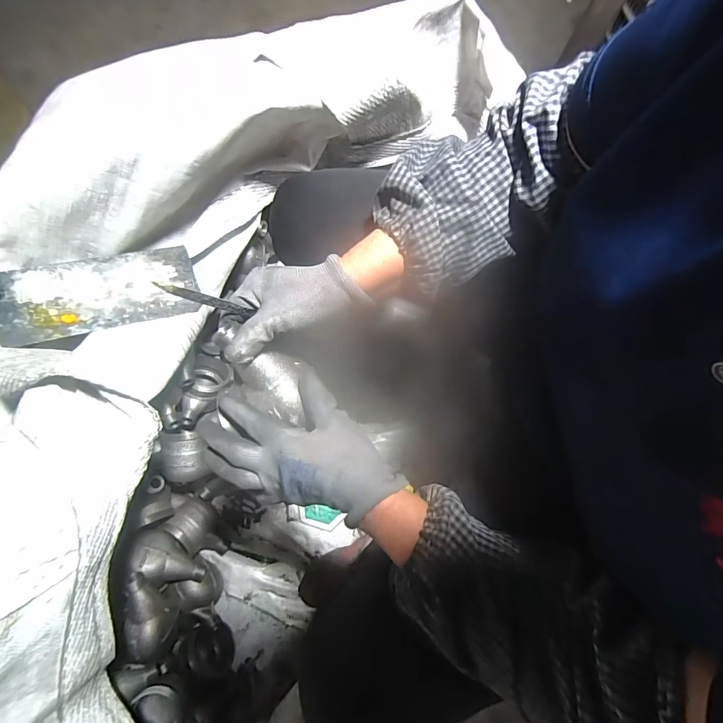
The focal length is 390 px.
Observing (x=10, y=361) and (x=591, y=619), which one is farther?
(x=10, y=361)

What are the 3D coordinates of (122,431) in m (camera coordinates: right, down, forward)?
(-0.254, 0.073, 0.409)

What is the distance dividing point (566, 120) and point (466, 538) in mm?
296

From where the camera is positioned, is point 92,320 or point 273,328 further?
point 92,320

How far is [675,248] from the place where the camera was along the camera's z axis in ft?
0.60

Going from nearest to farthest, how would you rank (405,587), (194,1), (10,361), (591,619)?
(591,619)
(405,587)
(10,361)
(194,1)

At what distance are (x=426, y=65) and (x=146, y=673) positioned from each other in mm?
917

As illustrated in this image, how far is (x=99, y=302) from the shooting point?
49.9 centimetres

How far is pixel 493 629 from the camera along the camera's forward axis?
25.2 centimetres

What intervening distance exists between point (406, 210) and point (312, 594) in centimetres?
63.3

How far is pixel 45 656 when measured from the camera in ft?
1.11

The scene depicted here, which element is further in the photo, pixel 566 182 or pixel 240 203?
pixel 240 203

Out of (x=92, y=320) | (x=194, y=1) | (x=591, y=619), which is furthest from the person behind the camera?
(x=194, y=1)

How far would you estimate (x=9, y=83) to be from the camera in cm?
95.1

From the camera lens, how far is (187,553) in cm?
60.7

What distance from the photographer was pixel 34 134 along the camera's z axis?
1.779 feet

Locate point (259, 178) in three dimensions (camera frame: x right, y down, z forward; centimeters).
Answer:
(-15.4, -27.6, 57.8)

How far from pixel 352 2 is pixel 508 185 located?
1.18 metres

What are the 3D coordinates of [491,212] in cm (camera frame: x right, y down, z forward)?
(10.3, -11.8, 30.6)

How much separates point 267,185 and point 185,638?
713 millimetres

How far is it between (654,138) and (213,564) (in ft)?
2.54

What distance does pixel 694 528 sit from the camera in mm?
171

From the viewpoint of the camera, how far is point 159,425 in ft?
1.36
